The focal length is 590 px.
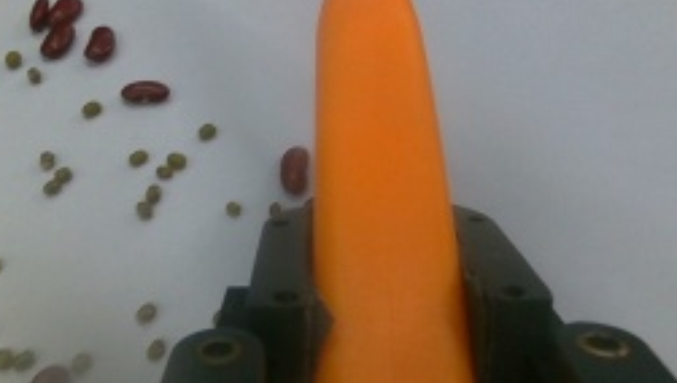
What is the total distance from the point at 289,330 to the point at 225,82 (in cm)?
14.0

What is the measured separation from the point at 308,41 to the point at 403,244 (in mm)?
155

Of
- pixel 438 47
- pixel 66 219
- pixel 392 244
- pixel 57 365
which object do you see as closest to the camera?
pixel 392 244

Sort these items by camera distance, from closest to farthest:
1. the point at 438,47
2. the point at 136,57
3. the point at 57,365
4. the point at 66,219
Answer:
the point at 57,365, the point at 66,219, the point at 136,57, the point at 438,47

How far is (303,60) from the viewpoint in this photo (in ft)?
0.687

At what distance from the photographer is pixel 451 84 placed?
0.211 meters

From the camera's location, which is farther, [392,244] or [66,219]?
[66,219]

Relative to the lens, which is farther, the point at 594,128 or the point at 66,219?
the point at 594,128

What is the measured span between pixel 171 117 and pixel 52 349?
8.0 cm

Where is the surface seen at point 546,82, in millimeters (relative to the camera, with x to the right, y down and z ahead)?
(76, -40, 218)

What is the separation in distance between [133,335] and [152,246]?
1.02 inches

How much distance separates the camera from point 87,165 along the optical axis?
17.2 centimetres

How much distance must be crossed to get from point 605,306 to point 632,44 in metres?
0.122

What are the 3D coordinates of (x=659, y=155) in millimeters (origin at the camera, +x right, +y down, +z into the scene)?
(109, -12, 204)

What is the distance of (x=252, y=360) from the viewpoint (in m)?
0.066

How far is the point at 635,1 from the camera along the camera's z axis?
0.835ft

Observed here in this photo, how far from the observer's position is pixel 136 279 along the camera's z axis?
6.01 inches

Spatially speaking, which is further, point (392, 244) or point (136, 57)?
point (136, 57)

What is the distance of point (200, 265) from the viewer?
0.517 feet

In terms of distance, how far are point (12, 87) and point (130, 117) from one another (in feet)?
0.133

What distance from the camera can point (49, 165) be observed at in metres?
0.169

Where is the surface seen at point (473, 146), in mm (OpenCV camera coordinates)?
(44, -14, 195)

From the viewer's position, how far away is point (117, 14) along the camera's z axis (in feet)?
0.697
